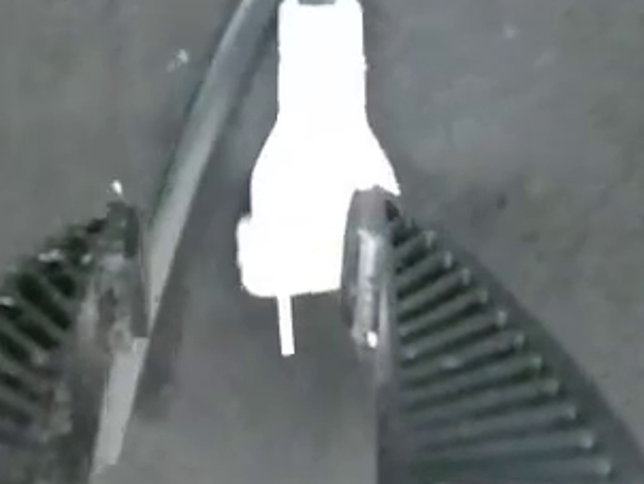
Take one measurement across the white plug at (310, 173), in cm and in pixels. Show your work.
Physical size ≈ 2.0 cm
Endpoints: (256, 163), (396, 190)
Size in the image = √((396 - 256)² + (190 - 163)²) = 143 px
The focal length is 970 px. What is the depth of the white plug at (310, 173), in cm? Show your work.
Distance from the camera = focal length × physical size / size in the image = 970 × 2.0 / 143 = 13.6 cm
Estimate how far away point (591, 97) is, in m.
0.128
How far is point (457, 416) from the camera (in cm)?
9.1
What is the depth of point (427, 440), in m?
0.088
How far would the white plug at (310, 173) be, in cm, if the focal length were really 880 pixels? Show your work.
Distance from the camera = focal length × physical size / size in the image = 880 × 2.0 / 143 = 12.3 cm
